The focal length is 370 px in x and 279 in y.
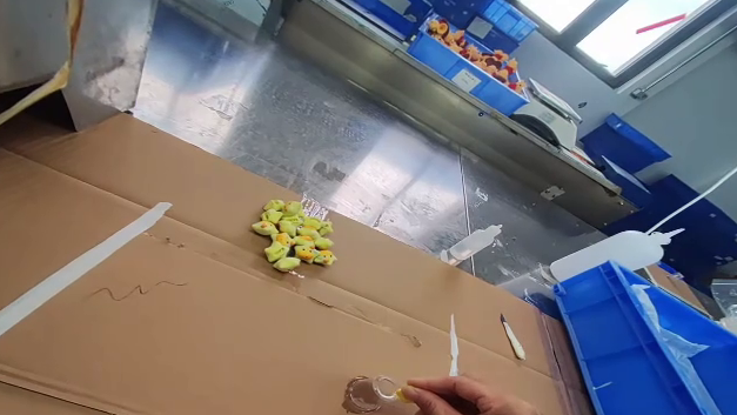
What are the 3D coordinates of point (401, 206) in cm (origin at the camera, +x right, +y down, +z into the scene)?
(5.2, 0.3, 65.8)

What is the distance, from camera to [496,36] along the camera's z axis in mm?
2604

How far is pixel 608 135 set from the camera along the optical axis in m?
3.296

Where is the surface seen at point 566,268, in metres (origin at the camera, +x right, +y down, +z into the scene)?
(0.405, 0.173, 0.789)

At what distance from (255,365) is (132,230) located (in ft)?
0.638

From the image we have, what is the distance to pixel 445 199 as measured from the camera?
770 millimetres

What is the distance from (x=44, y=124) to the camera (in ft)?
1.209

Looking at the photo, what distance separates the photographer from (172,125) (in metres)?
0.499

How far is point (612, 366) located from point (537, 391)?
0.152 m

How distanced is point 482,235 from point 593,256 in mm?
344

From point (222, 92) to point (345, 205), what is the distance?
3.516 ft

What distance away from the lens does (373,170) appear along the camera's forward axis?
71.6cm

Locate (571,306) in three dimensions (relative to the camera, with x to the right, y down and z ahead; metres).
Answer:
(0.348, 0.228, 0.640)

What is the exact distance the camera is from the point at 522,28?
264.9 centimetres

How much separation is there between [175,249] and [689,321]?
0.931 m

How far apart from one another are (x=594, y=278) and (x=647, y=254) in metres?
0.160

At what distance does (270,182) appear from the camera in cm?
51.1

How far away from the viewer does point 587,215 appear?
147.9cm
